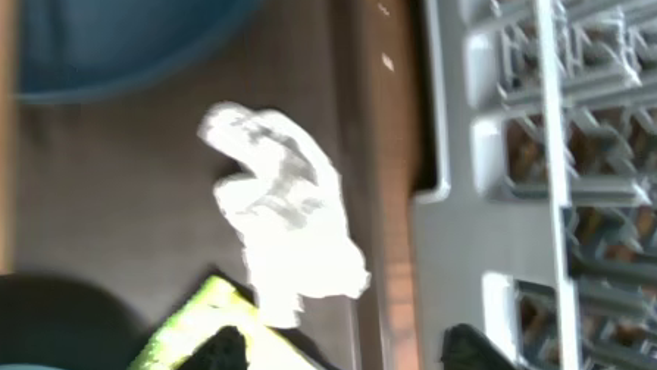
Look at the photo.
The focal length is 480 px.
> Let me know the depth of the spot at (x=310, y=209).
Close to 20.6 cm.
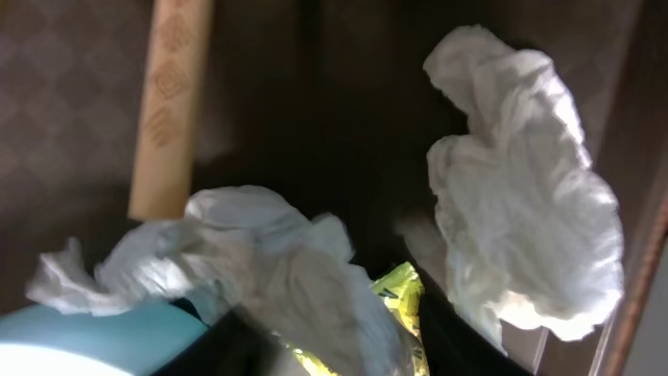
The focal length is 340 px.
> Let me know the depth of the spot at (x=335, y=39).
Close to 11.0 cm.
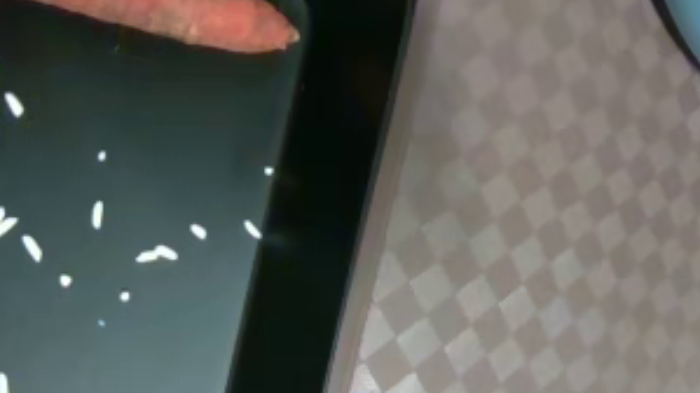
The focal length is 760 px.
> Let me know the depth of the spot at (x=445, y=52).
Close to 23.8 cm.
